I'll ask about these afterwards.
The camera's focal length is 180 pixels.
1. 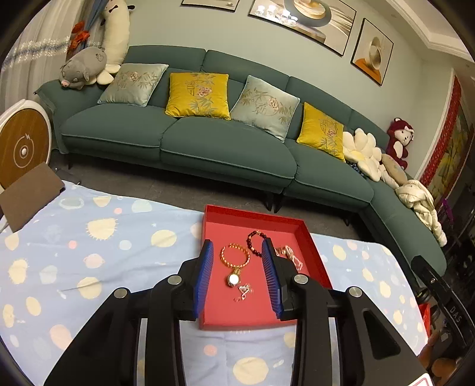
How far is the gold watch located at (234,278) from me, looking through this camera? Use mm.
294 millimetres
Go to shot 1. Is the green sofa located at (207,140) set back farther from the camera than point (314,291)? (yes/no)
yes
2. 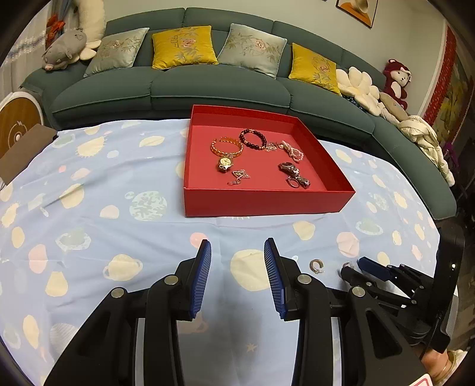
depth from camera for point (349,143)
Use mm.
1066 millimetres
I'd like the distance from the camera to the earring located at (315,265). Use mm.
202 millimetres
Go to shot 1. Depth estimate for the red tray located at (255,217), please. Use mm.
406 millimetres
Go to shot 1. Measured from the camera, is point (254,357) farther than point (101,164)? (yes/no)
no
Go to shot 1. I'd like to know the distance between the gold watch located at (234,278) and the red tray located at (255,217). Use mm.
154 millimetres
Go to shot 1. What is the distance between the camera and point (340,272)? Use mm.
386 millimetres
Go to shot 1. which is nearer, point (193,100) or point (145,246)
point (145,246)
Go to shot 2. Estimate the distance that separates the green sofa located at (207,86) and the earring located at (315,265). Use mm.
843 millimetres
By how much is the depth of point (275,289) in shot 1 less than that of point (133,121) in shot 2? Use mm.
261 millimetres
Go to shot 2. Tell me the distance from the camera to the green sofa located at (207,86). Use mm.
733 millimetres
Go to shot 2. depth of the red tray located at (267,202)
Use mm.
216 millimetres
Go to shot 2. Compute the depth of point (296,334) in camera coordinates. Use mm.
143 millimetres
